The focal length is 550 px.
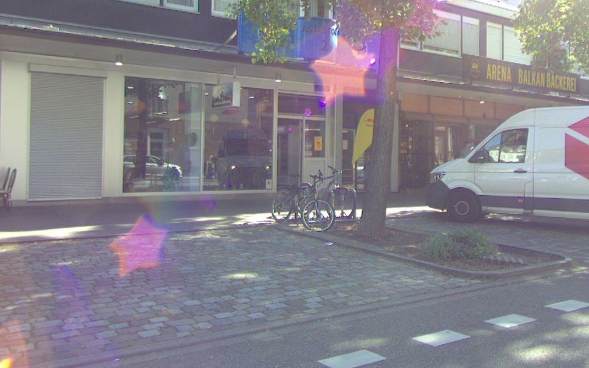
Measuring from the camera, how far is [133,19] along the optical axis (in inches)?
539

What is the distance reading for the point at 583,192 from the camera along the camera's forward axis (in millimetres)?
11486

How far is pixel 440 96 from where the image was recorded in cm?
2059

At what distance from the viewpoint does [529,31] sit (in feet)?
56.2

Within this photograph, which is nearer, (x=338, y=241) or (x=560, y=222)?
(x=338, y=241)

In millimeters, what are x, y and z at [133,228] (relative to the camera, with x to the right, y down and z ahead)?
(-2755, 725, 9436)

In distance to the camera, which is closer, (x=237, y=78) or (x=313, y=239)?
(x=313, y=239)

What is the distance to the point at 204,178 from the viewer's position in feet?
51.3

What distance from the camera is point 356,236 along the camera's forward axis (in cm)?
926

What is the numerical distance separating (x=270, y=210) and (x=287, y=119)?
861cm

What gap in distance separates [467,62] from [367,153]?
9.68 meters

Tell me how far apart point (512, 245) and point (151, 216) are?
6440 millimetres

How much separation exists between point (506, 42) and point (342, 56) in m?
11.1

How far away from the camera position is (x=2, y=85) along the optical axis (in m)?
12.0

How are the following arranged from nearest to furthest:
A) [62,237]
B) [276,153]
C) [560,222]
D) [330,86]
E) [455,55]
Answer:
[62,237] < [560,222] < [330,86] < [276,153] < [455,55]

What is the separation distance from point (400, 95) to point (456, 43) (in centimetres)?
369

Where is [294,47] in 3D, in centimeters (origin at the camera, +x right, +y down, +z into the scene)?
(1, -332, 1386)

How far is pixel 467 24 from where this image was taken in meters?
21.4

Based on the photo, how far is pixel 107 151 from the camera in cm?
1350

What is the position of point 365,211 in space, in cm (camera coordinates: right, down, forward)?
(126, 46, 1007)

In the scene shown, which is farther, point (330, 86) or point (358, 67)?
point (330, 86)

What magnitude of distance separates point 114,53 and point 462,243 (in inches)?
338

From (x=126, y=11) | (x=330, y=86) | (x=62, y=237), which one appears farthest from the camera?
(x=330, y=86)
